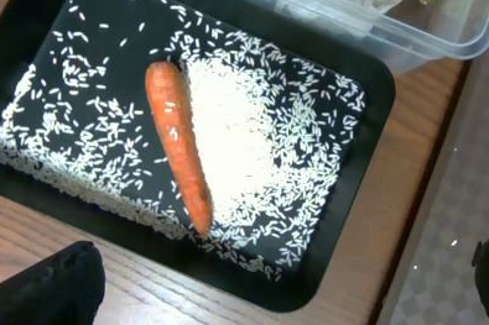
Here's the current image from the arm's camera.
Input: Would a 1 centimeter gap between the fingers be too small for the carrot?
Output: yep
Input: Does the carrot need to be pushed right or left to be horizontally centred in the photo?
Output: right
